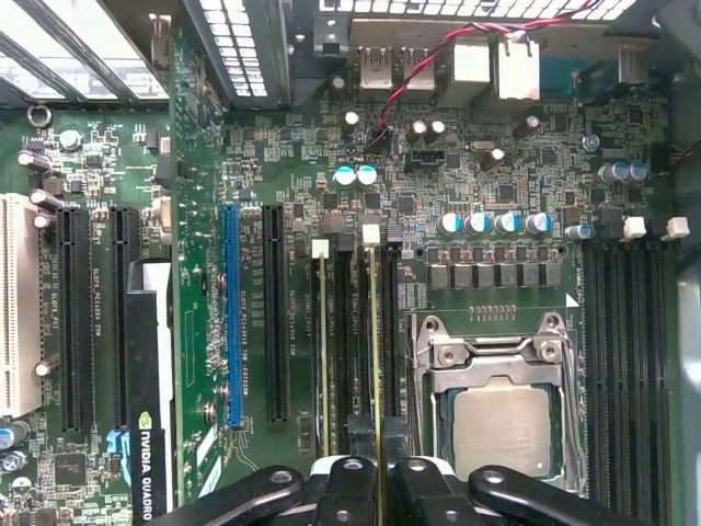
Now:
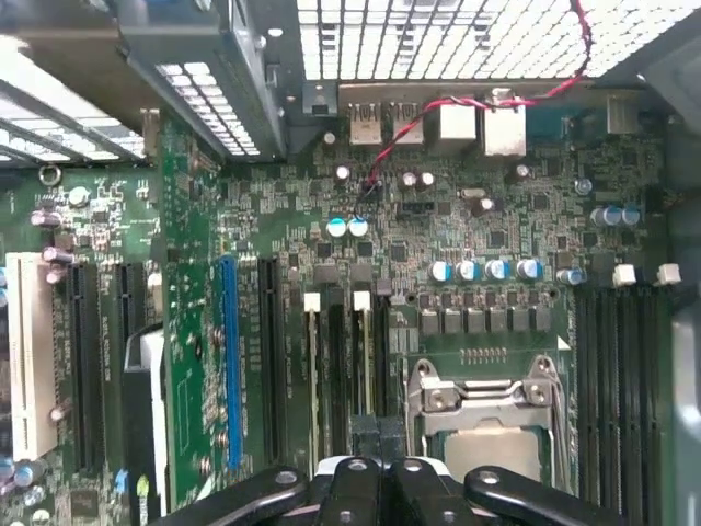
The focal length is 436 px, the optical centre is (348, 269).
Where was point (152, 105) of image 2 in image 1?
[163, 11]
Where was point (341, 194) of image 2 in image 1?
[348, 144]
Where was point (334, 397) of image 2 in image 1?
[340, 353]
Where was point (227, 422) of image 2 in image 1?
[228, 376]
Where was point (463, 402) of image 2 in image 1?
[473, 359]
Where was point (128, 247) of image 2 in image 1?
[123, 194]
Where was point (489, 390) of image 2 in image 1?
[498, 347]
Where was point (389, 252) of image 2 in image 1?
[397, 204]
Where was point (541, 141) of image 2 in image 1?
[550, 96]
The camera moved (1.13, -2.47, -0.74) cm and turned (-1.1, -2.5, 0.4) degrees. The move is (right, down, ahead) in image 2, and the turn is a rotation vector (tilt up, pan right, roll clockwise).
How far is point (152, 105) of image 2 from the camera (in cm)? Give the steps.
Same point in image 1: (163, 11)
Lens distortion: small
Corrected for the turn = (163, 11) rotated by (1.1, 2.5, -0.4) degrees = (181, 5)
Disparity in y = 5 − 105 = -100 px
Pixels from centre = 5 − 269 = -264 px
Depth = (focal length × move down − pixels from centre × move ahead) / disparity = (436 × (-2.47) − (-264) × (-0.74)) / (-100) = (-1076.92 − 195.36) / (-100) = -1272.28 / (-100) = 12.7 cm
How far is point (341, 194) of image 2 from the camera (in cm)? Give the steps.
Same point in image 1: (348, 144)
Lens distortion: small
Corrected for the turn = (348, 144) rotated by (1.1, 2.5, -0.4) degrees = (366, 135)
Disparity in y = 135 − 194 = -59 px
Pixels from centre = 135 − 269 = -134 px
Depth = (focal length × move down − pixels from centre × move ahead) / disparity = (436 × (-2.47) − (-134) × (-0.74)) / (-59) = (-1076.92 − 99.16) / (-59) = -1176.08 / (-59) = 19.9 cm
